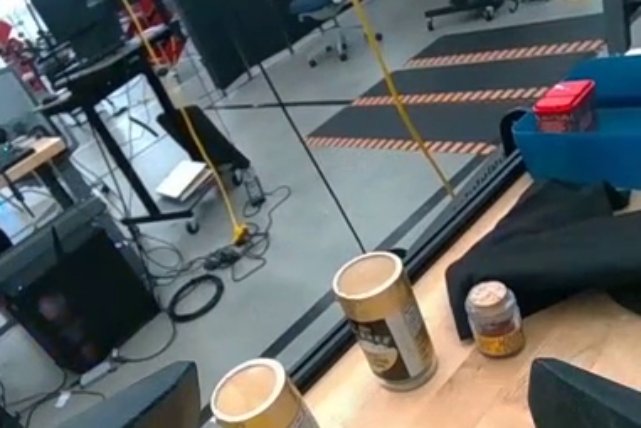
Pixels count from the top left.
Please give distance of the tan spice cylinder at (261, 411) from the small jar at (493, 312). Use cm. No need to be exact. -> About 20 cm, straight-line.
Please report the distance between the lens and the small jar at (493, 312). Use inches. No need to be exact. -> Close to 17 in.
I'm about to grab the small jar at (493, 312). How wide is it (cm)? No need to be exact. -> Approximately 4 cm.
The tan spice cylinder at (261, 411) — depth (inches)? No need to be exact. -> I'd estimate 14 in.
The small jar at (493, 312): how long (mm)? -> Around 65 mm long.
